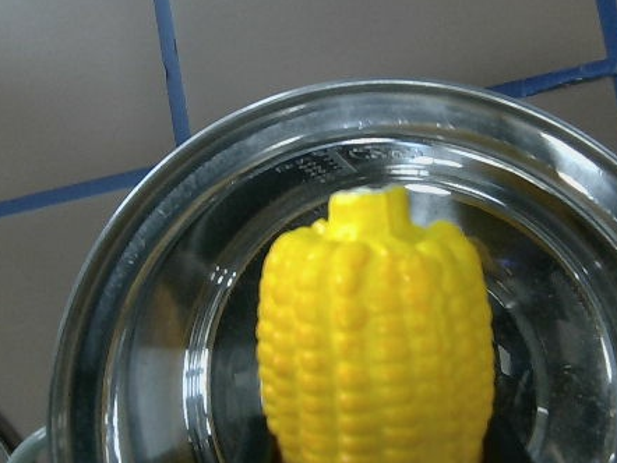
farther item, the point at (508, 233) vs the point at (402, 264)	the point at (508, 233)
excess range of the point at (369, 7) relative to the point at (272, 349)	21.8cm
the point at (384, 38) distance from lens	36.2cm
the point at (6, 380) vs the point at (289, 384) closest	the point at (289, 384)
